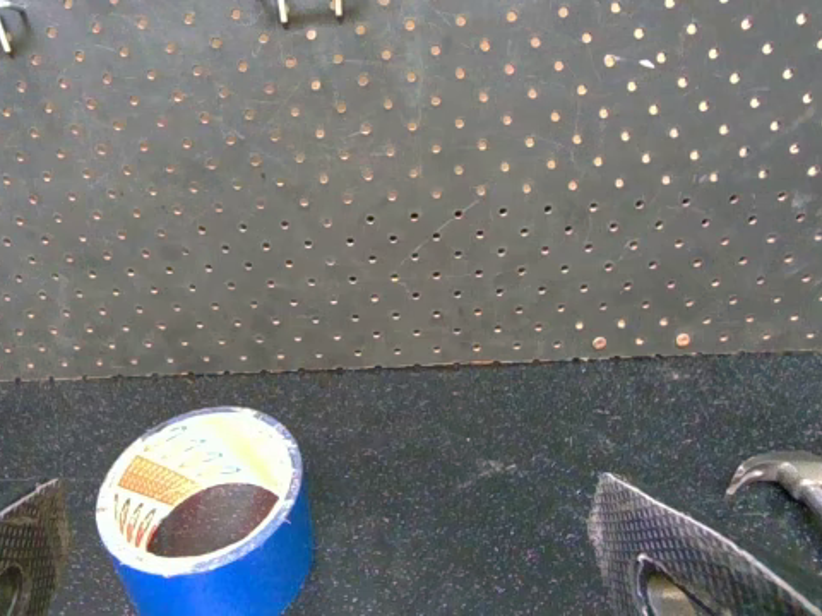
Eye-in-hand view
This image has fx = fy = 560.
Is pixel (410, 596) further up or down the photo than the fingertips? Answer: Down.
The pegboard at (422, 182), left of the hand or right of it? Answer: Right.
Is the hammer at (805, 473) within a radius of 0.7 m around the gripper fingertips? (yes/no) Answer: Yes.
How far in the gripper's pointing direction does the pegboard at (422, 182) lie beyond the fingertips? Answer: About 0.25 m.
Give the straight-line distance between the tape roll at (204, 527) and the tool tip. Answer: About 0.21 m.
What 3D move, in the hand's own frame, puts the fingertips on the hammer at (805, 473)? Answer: Right by 0.22 m, then down by 0.12 m, then forward by 0.13 m.
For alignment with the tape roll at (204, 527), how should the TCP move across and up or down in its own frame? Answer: Left by 0.06 m, then down by 0.15 m.
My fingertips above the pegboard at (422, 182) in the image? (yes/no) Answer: No.
